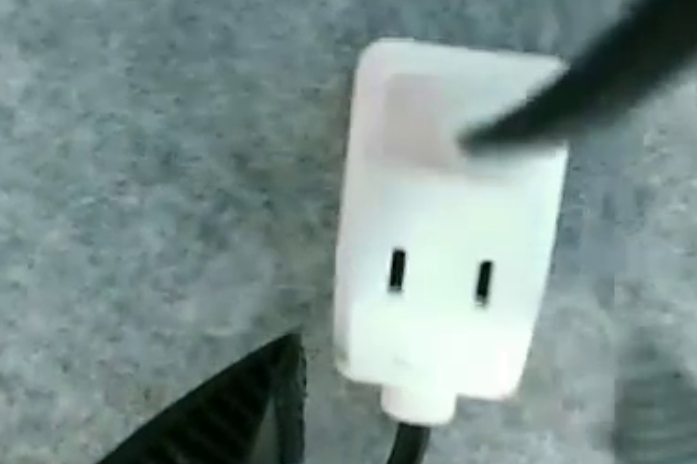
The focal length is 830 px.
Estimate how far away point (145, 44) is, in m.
0.16
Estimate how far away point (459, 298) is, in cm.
12.2
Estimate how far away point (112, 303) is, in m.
0.17
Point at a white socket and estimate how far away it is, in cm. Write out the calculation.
Position in the image: (442, 266)
Endpoints: (340, 223), (553, 249)
Span in the image = sqrt((553 - 340)**2 + (249 - 223)**2) = 215 px
Actual span ~ 3.1 cm
Distance from the camera = focal length * actual span / span in the image = 830 * 3.1 / 215 = 12.0 cm
